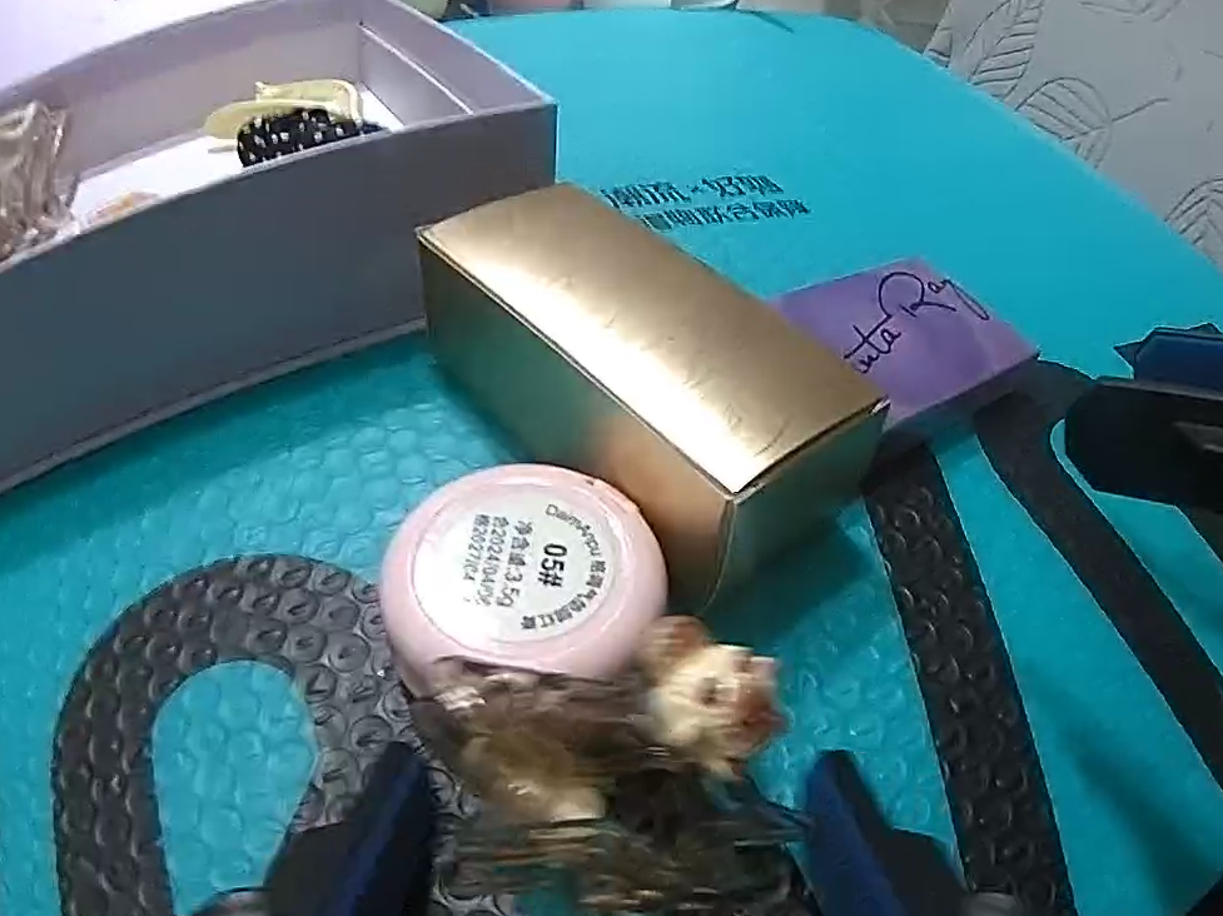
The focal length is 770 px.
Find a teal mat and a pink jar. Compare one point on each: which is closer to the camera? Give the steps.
Teal mat: pixel (865, 128), depth: about 31.3 cm
Pink jar: pixel (515, 578), depth: about 12.4 cm
Depths: 12.4 < 31.3
Answer: pink jar
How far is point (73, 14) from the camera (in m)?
0.225
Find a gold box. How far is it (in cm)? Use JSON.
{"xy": [652, 366], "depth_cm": 13.3}
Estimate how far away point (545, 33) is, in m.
0.361
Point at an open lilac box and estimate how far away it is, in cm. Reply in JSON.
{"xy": [164, 340], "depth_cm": 15.7}
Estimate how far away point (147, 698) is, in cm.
12.8
